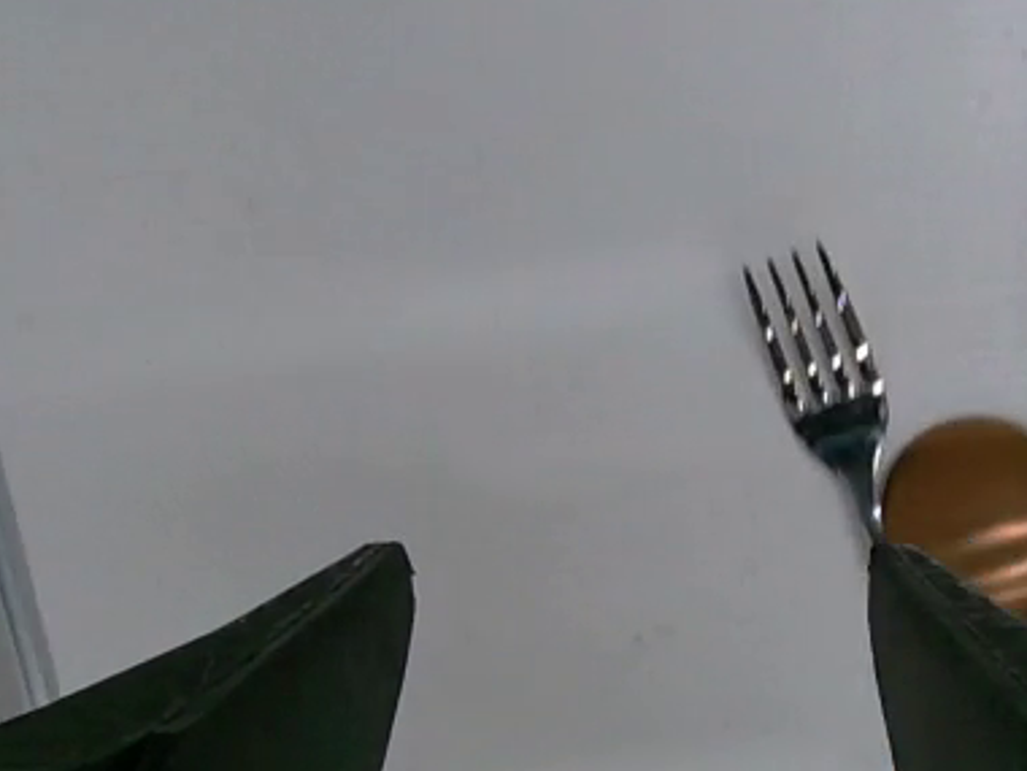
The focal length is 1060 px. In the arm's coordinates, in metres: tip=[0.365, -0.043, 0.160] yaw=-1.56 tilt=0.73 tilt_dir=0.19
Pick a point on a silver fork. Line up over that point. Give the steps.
Silver fork: at (836, 420)
Spot straight below the gripper: (736, 421)
Error right in the picture ≈ 0.027 m
Error up in the picture ≈ 0.001 m
Picture right, in the arm's axes = (cos(yaw), sin(yaw)) = (cos(-1.56), sin(-1.56)) = (0.011, -1.000)
Picture up, in the arm's axes = (-sin(yaw), cos(yaw)) = (1.000, 0.011)
Move = error right · picture right + error up · picture up = 0.027 · (0.011, -1.000) + 0.001 · (1.000, 0.011) = (0.001, -0.027) m
Goal = tip + move = (0.365, -0.043) + (0.001, -0.027) = (0.366, -0.070) m
Length of the move = √(0.001² + (-0.027)²) = 0.027 m
Lined up already (within 0.02 m)? 0.027 ≥ 0.02, so no
